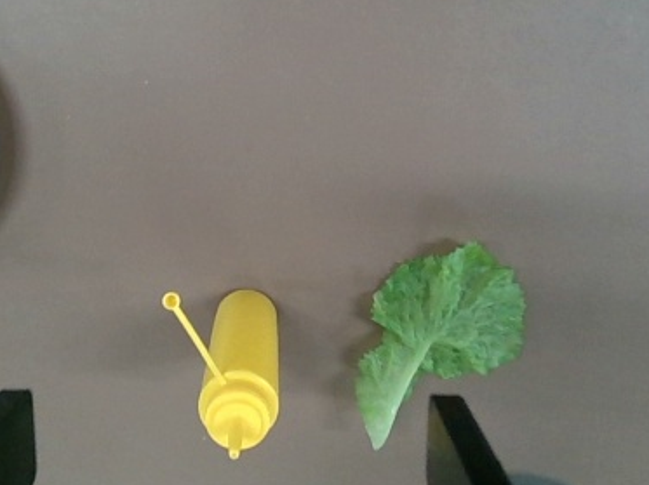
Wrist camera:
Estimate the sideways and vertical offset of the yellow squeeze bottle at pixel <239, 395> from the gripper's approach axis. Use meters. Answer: Left by 0.011m, then down by 0.097m
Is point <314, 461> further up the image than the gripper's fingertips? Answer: No
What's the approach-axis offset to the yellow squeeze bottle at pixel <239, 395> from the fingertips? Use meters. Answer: 0.210m
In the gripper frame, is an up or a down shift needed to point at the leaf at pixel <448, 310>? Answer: Down
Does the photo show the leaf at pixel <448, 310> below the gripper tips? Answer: No
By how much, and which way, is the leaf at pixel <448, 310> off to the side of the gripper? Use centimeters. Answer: Right by 14.0cm
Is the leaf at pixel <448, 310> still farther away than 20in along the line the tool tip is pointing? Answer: No
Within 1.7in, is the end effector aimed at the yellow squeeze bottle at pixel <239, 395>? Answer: No
